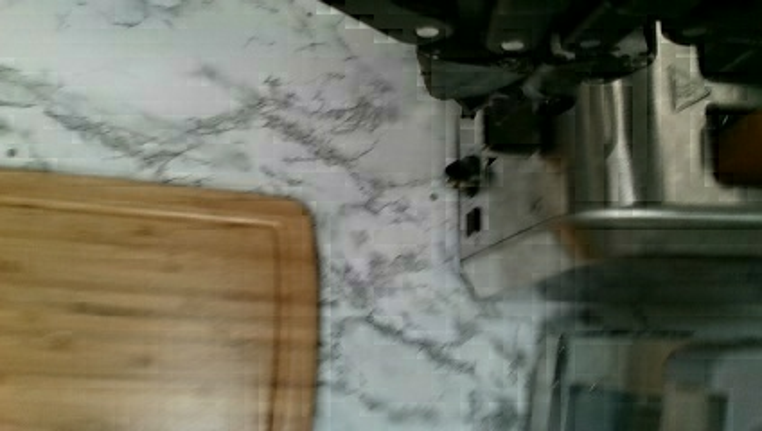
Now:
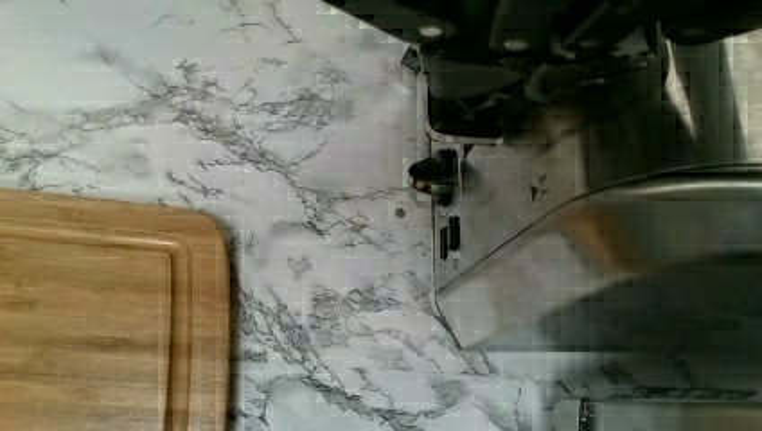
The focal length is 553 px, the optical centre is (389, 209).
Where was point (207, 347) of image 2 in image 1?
[301, 297]
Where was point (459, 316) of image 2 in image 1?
[477, 278]
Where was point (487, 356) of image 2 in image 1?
[496, 304]
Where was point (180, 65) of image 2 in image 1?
[266, 80]
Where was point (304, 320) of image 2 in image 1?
[365, 277]
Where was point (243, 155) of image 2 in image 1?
[316, 153]
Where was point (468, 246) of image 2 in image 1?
[486, 231]
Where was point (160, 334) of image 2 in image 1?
[269, 288]
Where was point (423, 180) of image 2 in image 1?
[455, 180]
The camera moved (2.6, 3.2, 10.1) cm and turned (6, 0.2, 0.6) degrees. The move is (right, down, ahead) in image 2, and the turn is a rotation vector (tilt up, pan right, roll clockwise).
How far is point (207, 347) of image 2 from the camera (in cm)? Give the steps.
In image 1: (301, 297)
Lens distortion: small
With the camera's turn undone = (301, 297) rotated by (-6, -0.2, -0.6) degrees = (298, 359)
Shift in x = 298 - 207 = 91 px
Pixels from centre = 298 - 389 = -91 px
Depth = (focal length * move right - pixels from centre * move ahead) / shift = (553 * 2.6 - (-91) * 10.1) / 91 = (1437.8 - (-919.1)) / 91 = 2356.9 / 91 = 25.9 cm
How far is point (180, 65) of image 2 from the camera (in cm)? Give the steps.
In image 1: (266, 80)
Lens distortion: small
With the camera's turn undone = (266, 80) rotated by (-6, -0.2, -0.6) degrees = (265, 141)
Shift in x = 265 - 180 = 85 px
Pixels from centre = 265 - 389 = -124 px
Depth = (focal length * move right - pixels from centre * move ahead) / shift = (553 * 2.6 - (-124) * 10.1) / 85 = (1437.8 - (-1252.4)) / 85 = 2690.2 / 85 = 31.6 cm
